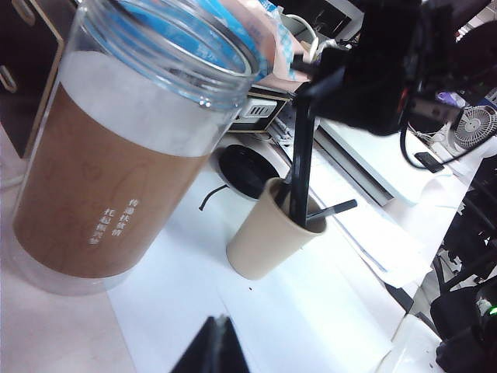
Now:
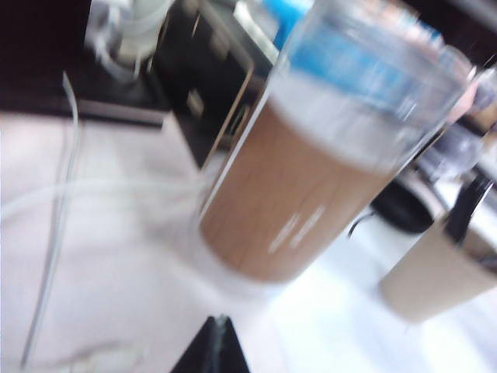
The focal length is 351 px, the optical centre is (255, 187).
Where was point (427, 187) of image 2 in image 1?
[280, 154]
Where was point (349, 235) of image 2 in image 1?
[200, 208]
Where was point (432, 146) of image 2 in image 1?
[278, 116]
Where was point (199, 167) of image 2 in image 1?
[20, 156]
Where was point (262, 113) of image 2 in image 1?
[56, 100]
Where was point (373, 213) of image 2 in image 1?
[224, 185]
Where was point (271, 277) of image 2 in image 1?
[102, 269]
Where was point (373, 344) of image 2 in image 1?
[217, 308]
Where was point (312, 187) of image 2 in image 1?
[120, 179]
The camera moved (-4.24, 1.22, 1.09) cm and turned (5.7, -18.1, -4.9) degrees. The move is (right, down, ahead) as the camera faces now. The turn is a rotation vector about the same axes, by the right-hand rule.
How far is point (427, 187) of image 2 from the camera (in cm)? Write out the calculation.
Match in image 1: (280, 154)
Lens distortion: small
With the camera's turn undone = (280, 154) rotated by (-5.7, 18.1, 4.9) degrees = (399, 196)
Parallax in x = 399 - 427 = -28 px
Pixels from centre = 399 - 255 = 144 px
Depth = (focal length · move right - pixels from centre · move ahead) / parallax = (351 · (-4.24) - 144 · 1.09) / (-28) = (-1488.24 - 156.96) / (-28) = -1645.2 / (-28) = 58.8 cm
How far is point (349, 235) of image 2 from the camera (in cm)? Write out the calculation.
Match in image 1: (200, 208)
Lens distortion: small
With the camera's turn undone = (200, 208) rotated by (-5.7, 18.1, 4.9) degrees = (309, 244)
Parallax in x = 309 - 349 = -40 px
Pixels from centre = 309 - 255 = 54 px
Depth = (focal length · move right - pixels from centre · move ahead) / parallax = (351 · (-4.24) - 54 · 1.09) / (-40) = (-1488.24 - 58.86) / (-40) = -1547.1 / (-40) = 38.7 cm
